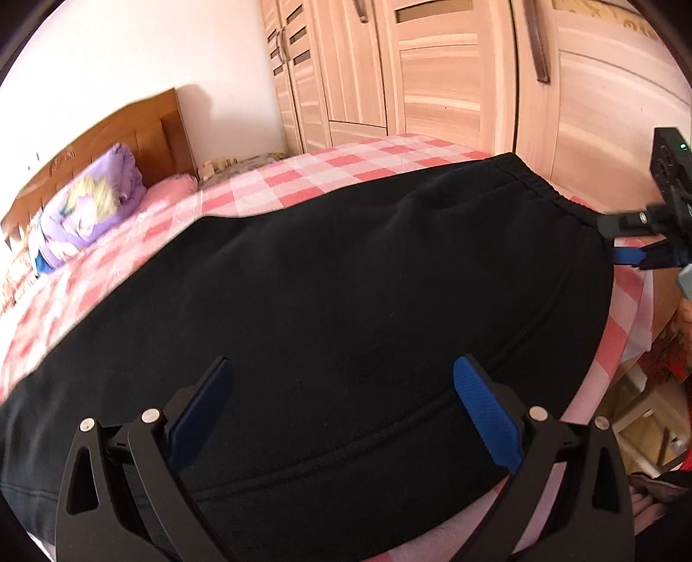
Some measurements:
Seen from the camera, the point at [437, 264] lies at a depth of 18 cm.
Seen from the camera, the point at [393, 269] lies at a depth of 19 cm.
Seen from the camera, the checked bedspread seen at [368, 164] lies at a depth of 41 cm.
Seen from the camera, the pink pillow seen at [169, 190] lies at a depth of 102 cm.
